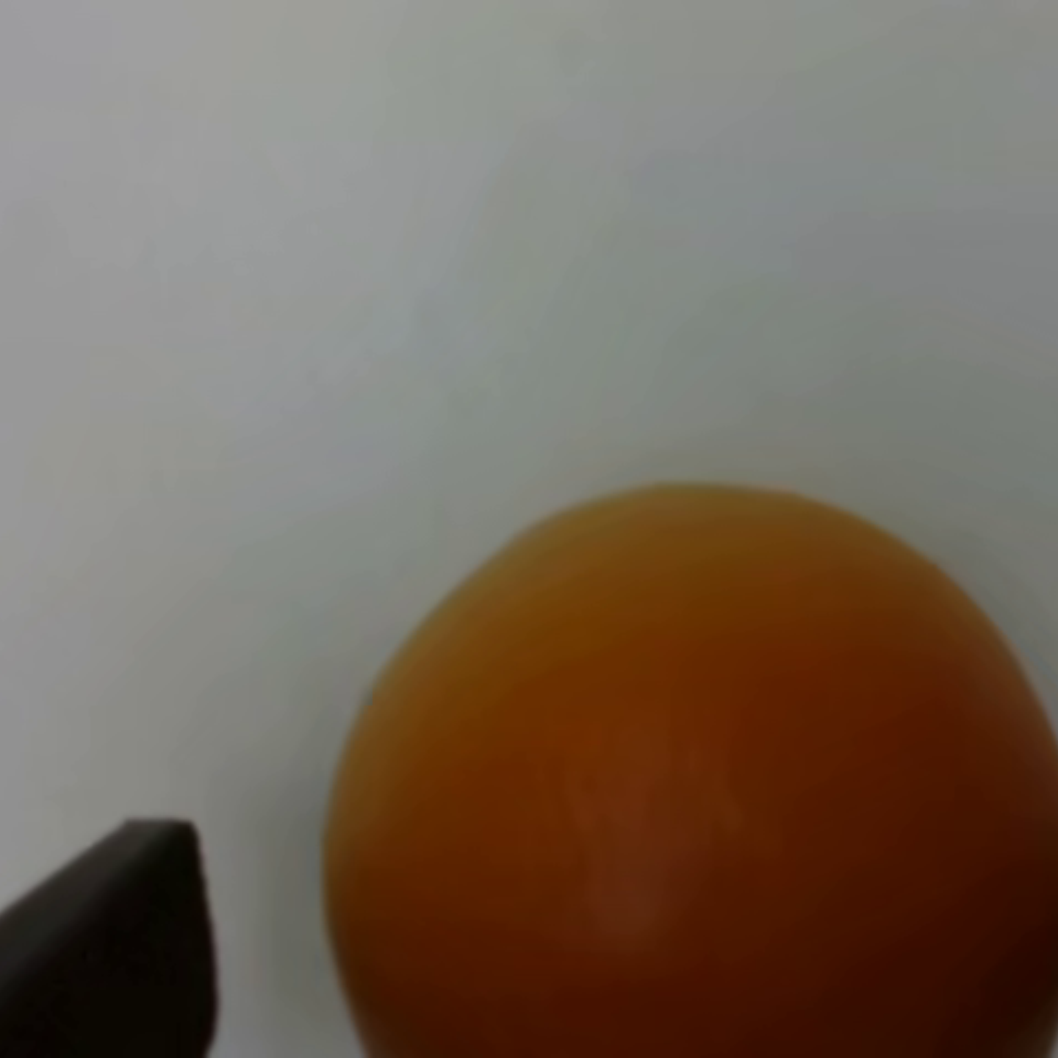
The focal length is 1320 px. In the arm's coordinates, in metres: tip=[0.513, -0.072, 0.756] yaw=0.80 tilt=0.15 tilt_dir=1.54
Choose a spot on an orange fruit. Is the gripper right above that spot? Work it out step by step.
Orange fruit: pixel (688, 750)
Spot straight below the gripper: (704, 879)
Error right in the picture: about -0.004 m
Error up in the picture: about 0.021 m
Picture right, in the arm's axes = (cos(yaw), sin(yaw)) = (cos(0.80), sin(0.80)) = (0.697, 0.717)
Picture up, in the arm's axes = (-sin(yaw), cos(yaw)) = (-0.717, 0.697)
Move = error right * picture right + error up * picture up = -0.004 * (0.697, 0.717) + 0.021 * (-0.717, 0.697) = (-0.018, 0.012) m
New position = tip + move = (0.513, -0.072) + (-0.018, 0.012) = (0.495, -0.060) m
Distance to move = sqrt((-0.018)^2 + 0.012^2) = 0.022 m
Lined up (within 0.02 m)? 0.022 >= 0.02, so no
